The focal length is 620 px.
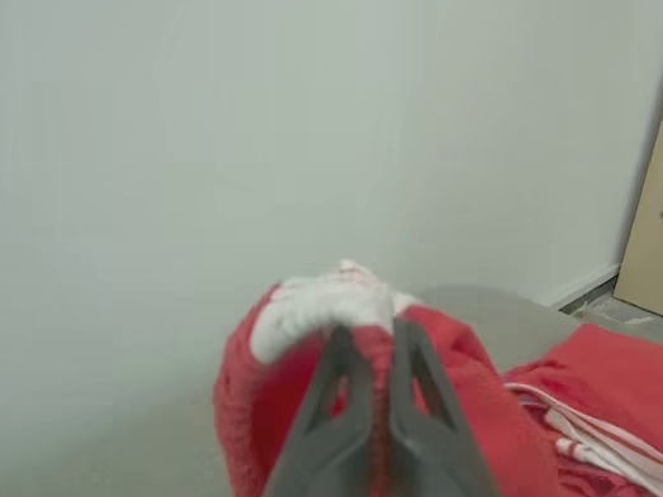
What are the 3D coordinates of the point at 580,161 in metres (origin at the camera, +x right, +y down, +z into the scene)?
(0.440, -0.155, 1.085)

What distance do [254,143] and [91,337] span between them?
0.24m

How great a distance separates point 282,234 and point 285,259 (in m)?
0.03

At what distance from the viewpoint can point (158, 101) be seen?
1.755 ft

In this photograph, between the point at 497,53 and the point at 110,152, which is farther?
the point at 497,53

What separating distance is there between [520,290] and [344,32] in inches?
24.26

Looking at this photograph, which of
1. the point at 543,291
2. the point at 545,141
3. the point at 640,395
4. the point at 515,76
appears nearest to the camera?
the point at 640,395

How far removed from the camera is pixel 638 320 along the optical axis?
1.26m

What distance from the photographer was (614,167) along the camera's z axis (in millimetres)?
1179

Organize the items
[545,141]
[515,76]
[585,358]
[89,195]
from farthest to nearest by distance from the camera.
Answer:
[545,141], [515,76], [89,195], [585,358]

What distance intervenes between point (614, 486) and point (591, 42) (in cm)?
84.2

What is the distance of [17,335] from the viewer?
506mm

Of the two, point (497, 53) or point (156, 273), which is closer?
point (156, 273)

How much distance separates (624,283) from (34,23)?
1.24 m

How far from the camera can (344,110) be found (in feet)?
2.24

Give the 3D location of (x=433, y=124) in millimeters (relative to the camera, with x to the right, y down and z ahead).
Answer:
(129, -156, 790)

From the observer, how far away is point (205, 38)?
21.55 inches

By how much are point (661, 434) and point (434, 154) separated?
20.68 inches

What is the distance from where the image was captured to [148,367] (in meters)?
0.60

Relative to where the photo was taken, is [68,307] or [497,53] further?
[497,53]

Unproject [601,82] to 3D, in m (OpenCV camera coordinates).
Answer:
(0.454, -0.278, 1.039)

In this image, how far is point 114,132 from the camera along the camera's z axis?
517mm

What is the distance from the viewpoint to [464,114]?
826mm
